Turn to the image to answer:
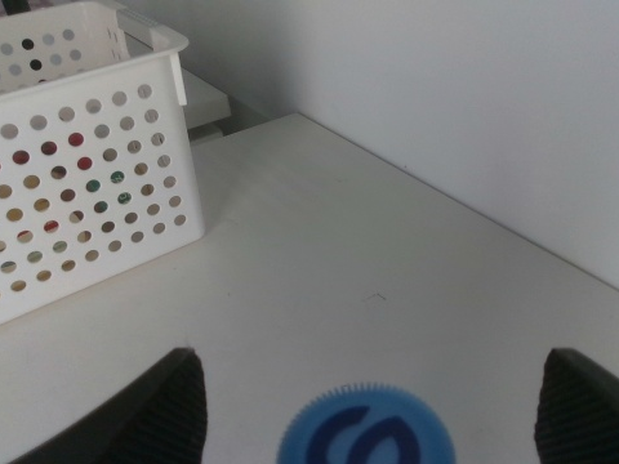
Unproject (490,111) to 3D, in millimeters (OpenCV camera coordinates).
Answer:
(120, -80, 380)

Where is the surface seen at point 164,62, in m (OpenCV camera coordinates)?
(-0.087, -0.102, 0.357)

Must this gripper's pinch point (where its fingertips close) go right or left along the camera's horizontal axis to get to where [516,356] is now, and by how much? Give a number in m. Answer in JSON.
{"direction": "right", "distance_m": 0.108}

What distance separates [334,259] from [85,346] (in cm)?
17.5

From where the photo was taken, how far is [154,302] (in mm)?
409

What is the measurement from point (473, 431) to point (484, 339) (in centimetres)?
6.8

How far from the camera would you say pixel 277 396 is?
0.330 m

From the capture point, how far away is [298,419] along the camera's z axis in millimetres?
315

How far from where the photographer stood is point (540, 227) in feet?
1.268

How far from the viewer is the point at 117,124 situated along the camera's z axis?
1.187ft

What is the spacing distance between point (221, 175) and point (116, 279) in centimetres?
16.3

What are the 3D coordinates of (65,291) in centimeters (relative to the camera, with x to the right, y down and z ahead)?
(-16.1, 4.0, 39.7)

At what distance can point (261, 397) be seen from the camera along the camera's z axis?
33.0cm

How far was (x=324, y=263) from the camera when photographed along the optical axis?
0.429 m

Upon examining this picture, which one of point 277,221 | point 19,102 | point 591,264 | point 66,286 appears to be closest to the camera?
point 19,102

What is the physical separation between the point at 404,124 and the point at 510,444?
0.266 m

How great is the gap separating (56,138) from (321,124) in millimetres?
304

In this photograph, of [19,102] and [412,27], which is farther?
[412,27]

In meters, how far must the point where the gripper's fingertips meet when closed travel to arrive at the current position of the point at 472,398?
0.219

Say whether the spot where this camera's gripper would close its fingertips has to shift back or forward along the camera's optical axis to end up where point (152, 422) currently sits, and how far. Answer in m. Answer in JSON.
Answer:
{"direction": "back", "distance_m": 0.026}

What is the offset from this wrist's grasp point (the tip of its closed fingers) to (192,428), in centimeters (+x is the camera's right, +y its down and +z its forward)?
(-3.5, 0.5, -0.7)

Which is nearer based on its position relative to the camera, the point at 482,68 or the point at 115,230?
the point at 482,68

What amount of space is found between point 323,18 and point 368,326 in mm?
282

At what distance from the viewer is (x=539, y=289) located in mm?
380

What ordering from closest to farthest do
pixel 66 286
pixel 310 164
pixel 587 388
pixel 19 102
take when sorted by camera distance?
pixel 587 388 < pixel 19 102 < pixel 66 286 < pixel 310 164

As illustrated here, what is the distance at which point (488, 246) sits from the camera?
0.425m

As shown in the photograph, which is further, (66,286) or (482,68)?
(66,286)
